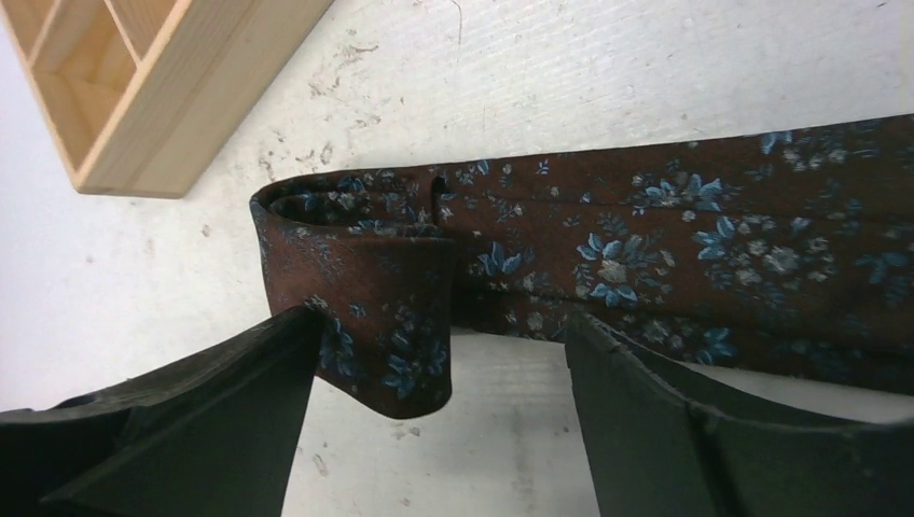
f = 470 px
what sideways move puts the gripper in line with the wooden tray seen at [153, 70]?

From here, 121 millimeters to the left.

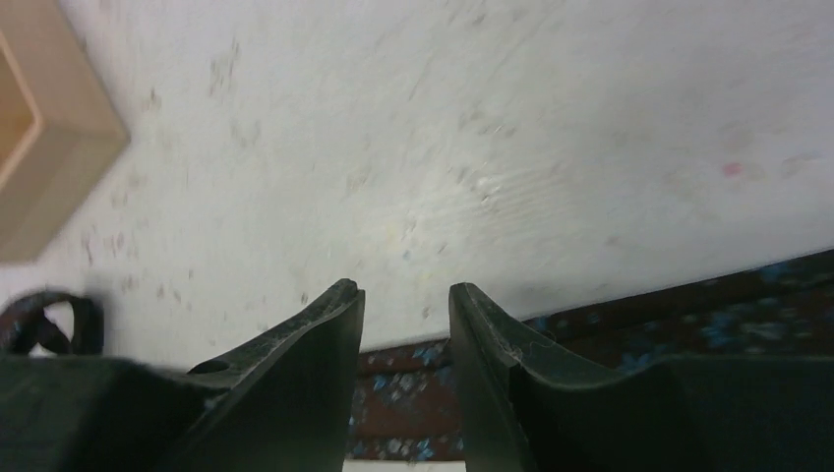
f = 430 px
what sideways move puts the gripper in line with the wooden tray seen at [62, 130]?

From here, 224 millimeters to the left.

